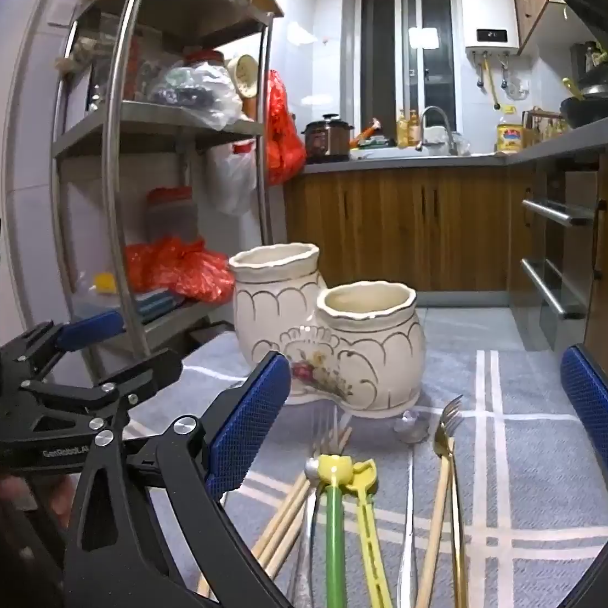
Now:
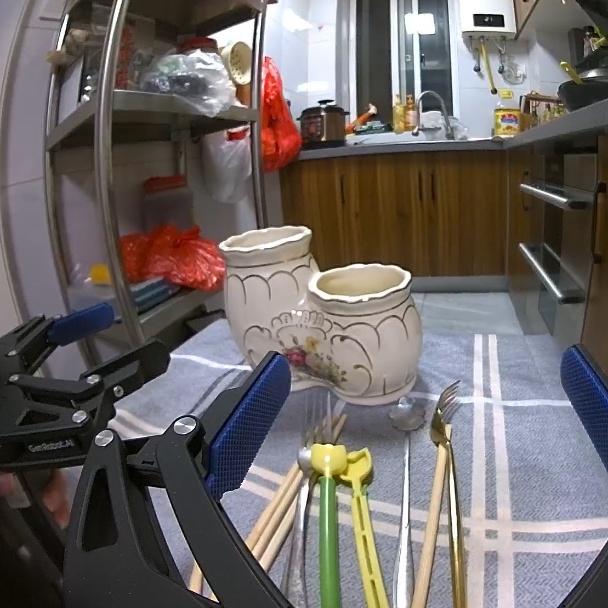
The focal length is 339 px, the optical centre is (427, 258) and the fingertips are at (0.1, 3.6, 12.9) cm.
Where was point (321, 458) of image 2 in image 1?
[328, 468]
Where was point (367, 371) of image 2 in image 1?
[372, 386]
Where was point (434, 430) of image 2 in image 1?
[438, 443]
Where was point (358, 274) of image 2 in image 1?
[364, 292]
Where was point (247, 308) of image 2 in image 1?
[256, 324]
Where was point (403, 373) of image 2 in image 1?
[407, 388]
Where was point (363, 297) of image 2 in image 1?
[370, 314]
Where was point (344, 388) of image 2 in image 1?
[350, 402]
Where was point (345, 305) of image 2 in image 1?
[352, 321]
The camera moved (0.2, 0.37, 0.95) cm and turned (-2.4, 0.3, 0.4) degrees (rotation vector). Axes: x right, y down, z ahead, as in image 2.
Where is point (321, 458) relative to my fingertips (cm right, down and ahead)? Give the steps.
In image 1: (328, 468)
Lens distortion: too large to triangulate
Depth ≈ 18.2 cm
Right of the camera ≈ -6.8 cm
Down from the camera ≈ 12.8 cm
Offset = (right, down, depth) − fingertips = (-6.8, 12.8, 18.2) − (0.1, 3.6, 12.9) = (-6.9, 9.2, 5.3) cm
Between the fingers? no
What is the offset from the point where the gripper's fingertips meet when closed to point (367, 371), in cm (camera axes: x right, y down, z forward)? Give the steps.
In image 1: (372, 386)
Lens distortion: small
Corrected for the turn = (372, 386) rotated by (2.4, -0.3, -0.4) degrees = (372, 370)
Disparity in x = 372 − 367 = 5 px, too small to triangulate
Depth ≈ 23.2 cm
Right of the camera ≈ -4.4 cm
Down from the camera ≈ 8.2 cm
Offset = (right, down, depth) − fingertips = (-4.4, 8.2, 23.2) − (0.1, 3.6, 12.9) = (-4.5, 4.6, 10.3) cm
Between the fingers? no
